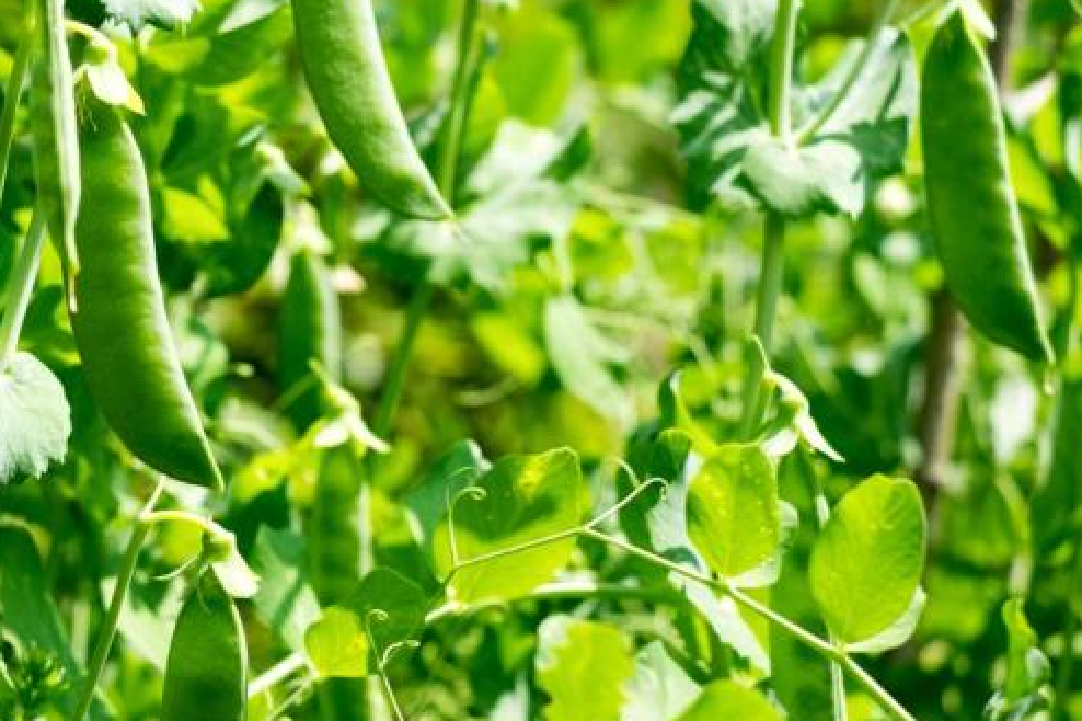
The picture puts the hanging pea pod at (132, 312) at a depth of fifty-eight centimetres.
Of the point at (252, 226) and the point at (559, 491), the one sitting further away is the point at (252, 226).
Of the point at (312, 301) and the point at (640, 36), the more distant from the viewpoint is the point at (640, 36).
distance from the point at (312, 301) to the hanging pea pod at (132, 312) is roughly twenty-two centimetres
distance from the point at (640, 36) to the point at (252, 226) is roughly twenty-eight centimetres
